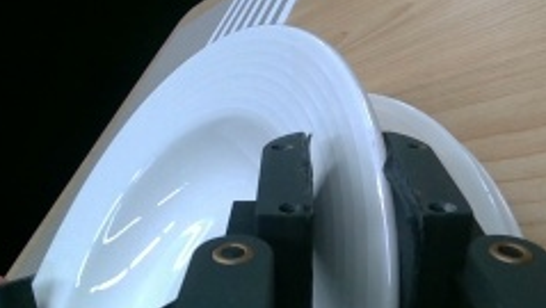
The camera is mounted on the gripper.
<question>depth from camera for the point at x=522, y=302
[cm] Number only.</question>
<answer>6</answer>
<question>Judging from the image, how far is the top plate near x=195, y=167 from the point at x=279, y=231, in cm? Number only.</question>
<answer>14</answer>
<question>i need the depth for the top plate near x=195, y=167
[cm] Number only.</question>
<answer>21</answer>
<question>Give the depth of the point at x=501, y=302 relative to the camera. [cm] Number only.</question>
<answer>6</answer>
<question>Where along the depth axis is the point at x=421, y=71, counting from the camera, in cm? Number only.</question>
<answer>23</answer>
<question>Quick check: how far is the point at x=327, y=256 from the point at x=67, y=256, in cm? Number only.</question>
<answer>17</answer>
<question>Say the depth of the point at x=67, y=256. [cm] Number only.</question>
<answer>23</answer>
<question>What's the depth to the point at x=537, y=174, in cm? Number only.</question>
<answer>16</answer>
